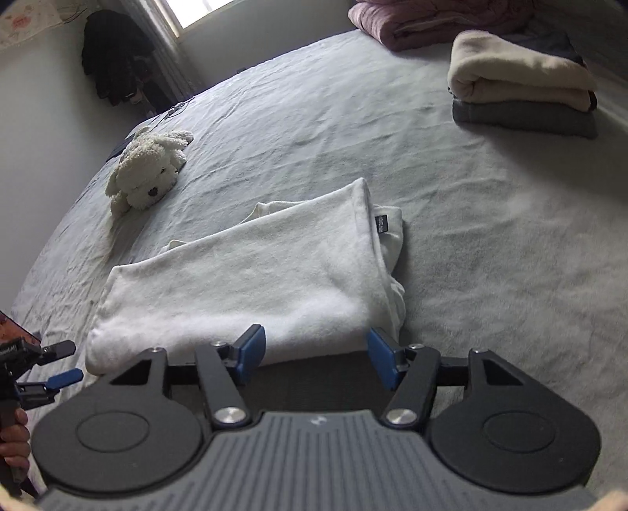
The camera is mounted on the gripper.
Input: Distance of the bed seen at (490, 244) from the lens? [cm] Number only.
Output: 19.7
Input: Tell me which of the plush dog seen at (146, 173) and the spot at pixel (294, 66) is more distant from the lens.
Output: spot at pixel (294, 66)
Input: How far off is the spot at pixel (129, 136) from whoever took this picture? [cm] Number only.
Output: 135.7
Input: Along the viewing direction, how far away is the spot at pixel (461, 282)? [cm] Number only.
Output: 18.9
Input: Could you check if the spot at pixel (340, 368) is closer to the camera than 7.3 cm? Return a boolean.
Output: false
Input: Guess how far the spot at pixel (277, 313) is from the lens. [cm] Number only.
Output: 18.1
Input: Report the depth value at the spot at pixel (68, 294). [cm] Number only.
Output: 43.8
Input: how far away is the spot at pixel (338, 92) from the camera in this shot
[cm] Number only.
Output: 49.6
